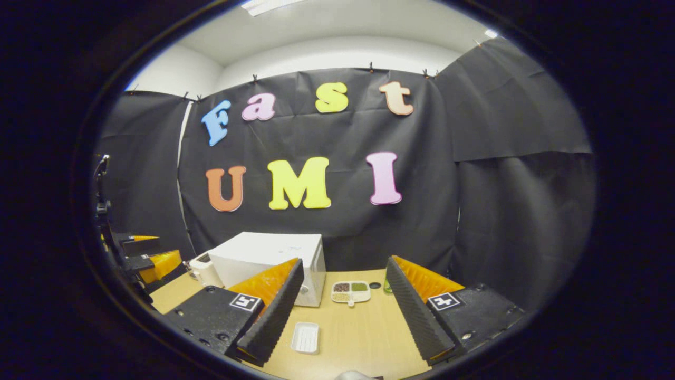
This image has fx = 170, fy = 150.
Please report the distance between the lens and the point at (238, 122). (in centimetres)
approximately 84 centimetres

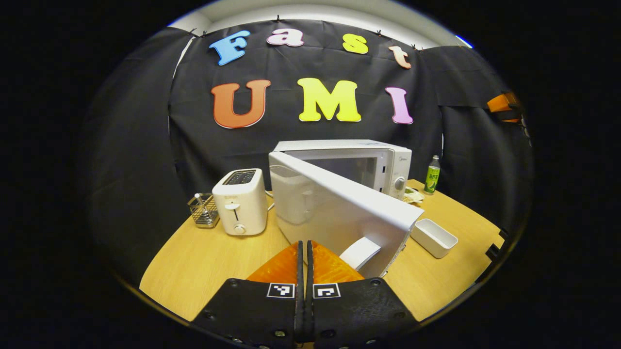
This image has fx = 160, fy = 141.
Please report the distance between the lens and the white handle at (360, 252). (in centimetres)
approximately 11 centimetres

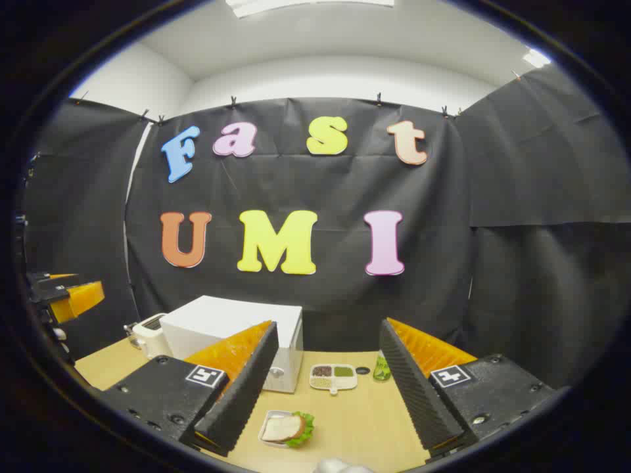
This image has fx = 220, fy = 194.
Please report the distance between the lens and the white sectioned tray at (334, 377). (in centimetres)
approximately 57 centimetres

